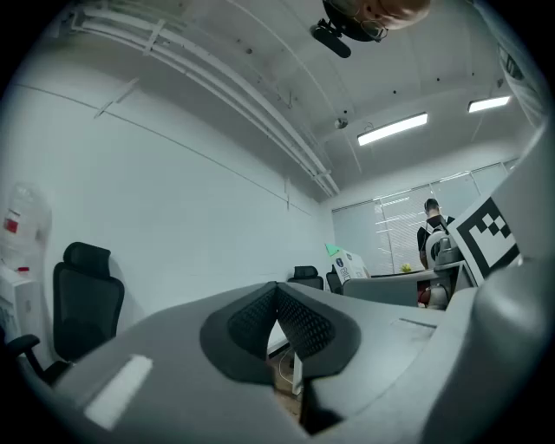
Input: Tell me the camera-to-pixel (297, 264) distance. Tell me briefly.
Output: Its depth is about 2.00 metres.
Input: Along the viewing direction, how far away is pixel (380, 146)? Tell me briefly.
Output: Approximately 2.60 metres.
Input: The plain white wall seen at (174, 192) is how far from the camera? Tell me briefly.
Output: Approximately 0.88 metres.
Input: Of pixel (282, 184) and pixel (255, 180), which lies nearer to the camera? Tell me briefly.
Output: pixel (255, 180)
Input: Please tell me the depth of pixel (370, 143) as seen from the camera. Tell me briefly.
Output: The depth is 2.60 metres.
